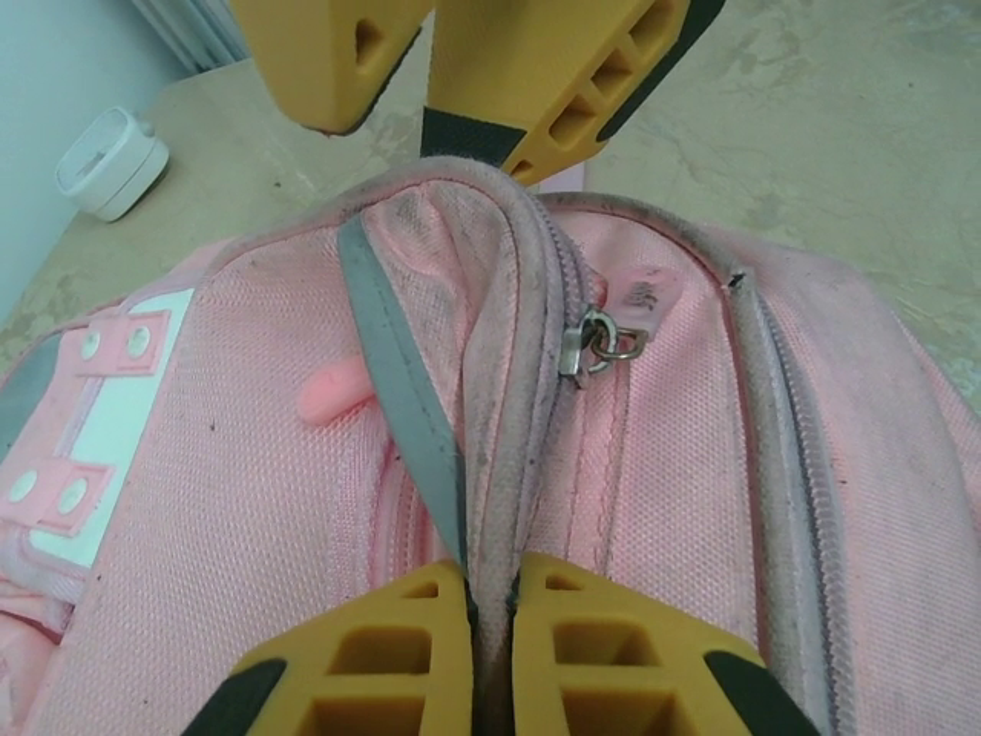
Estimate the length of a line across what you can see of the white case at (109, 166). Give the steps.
Physical size ≈ 9.0 cm
Endpoints: (76, 204), (148, 125)
Size in pixels = √((148 − 76)² + (204 − 125)²) = 107 px
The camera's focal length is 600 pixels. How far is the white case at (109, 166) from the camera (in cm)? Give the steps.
Distance from the camera = focal length × physical size ÷ size in pixels = 600 × 9.0 ÷ 107 = 50.5 cm
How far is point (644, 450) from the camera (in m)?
0.11
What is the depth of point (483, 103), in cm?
12.1
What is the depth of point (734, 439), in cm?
10.6
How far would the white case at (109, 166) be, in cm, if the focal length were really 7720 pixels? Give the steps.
Distance from the camera = focal length × physical size ÷ size in pixels = 7720 × 9.0 ÷ 107 = 649.3 cm
